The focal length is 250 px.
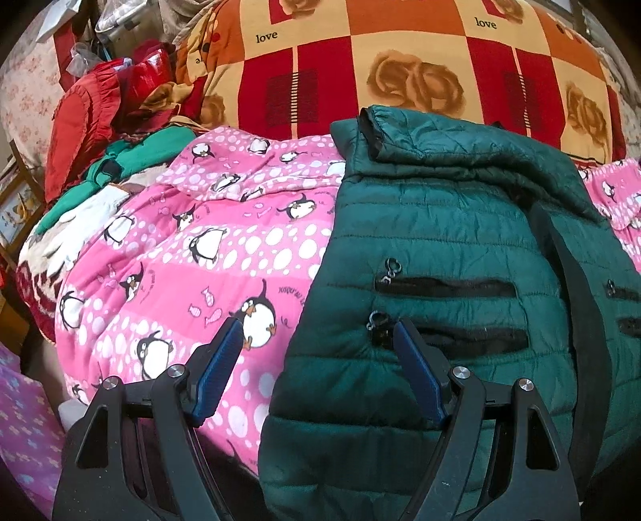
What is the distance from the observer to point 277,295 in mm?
196

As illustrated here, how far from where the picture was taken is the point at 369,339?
143 millimetres

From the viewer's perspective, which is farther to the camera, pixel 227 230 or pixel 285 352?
pixel 227 230

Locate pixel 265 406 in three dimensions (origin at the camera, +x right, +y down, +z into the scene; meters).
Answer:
(-0.035, 0.097, 0.145)

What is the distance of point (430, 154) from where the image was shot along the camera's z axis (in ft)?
0.744

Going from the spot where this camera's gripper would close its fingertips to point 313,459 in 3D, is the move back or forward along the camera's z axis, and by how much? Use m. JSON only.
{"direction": "back", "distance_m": 0.028}

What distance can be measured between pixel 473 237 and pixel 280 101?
47.4cm

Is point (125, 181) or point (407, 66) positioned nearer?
point (125, 181)

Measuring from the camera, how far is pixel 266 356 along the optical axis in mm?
165

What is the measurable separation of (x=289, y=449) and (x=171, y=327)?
0.157 meters

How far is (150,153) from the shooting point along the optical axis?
1.164ft

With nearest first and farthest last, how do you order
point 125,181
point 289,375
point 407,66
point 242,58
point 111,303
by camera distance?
point 289,375 < point 111,303 < point 125,181 < point 407,66 < point 242,58

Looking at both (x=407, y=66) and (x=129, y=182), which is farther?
(x=407, y=66)

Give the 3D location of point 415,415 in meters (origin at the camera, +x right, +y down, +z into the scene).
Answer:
(0.053, 0.083, 0.109)

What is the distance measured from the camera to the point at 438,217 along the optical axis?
201 mm

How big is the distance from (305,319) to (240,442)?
10.9 centimetres

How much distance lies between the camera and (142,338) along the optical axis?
19.2 centimetres

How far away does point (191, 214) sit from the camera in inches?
13.30

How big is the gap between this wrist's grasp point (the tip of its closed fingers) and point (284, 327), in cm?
5.2

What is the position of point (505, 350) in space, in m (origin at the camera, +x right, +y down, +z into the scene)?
(0.120, 0.055, 0.117)

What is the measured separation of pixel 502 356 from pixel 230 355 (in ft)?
0.511

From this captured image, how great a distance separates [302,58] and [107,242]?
52.6cm

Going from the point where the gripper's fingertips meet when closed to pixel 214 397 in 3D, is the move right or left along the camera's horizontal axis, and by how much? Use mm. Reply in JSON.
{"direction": "left", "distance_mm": 37}

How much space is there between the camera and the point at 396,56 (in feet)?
1.164

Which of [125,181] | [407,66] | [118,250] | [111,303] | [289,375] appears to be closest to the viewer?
[289,375]

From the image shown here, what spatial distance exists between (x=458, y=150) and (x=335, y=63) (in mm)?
369

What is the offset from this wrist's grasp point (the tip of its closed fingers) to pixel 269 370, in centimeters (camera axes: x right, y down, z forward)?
(-3.3, 4.0, 2.7)
